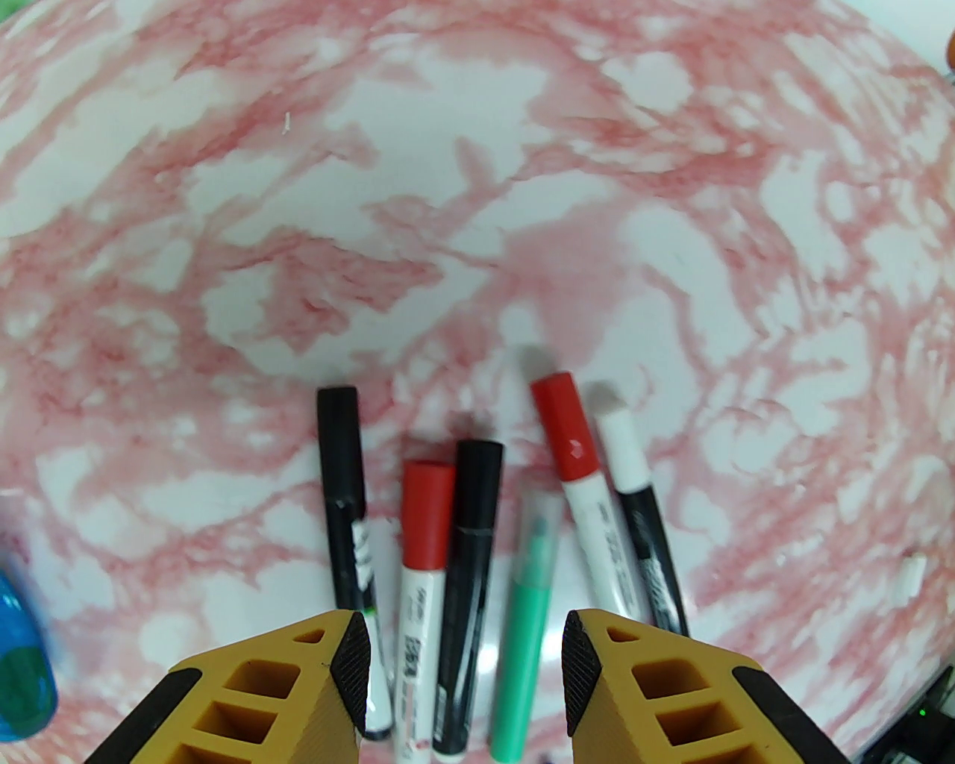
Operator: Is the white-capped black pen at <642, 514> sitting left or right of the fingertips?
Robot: Right
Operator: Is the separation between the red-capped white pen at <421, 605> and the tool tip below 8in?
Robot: Yes
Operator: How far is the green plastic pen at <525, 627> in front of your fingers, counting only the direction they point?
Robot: Approximately 5.0cm
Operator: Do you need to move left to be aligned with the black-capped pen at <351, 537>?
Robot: Yes
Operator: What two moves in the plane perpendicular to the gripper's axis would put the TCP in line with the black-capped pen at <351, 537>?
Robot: Left by 3.1cm / down by 3.8cm
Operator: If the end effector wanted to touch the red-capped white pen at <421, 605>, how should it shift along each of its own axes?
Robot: Left by 0.8cm / down by 6.2cm / forward by 5.1cm
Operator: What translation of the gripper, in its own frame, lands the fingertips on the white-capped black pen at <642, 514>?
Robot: Right by 7.5cm / down by 4.3cm / forward by 7.2cm
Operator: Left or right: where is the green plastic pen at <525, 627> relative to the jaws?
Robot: Right
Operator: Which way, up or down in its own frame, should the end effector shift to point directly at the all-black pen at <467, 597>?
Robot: Down
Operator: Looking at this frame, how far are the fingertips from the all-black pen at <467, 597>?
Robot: Approximately 8.4cm
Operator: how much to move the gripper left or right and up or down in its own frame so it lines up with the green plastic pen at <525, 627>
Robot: Right by 3.0cm / down by 7.8cm
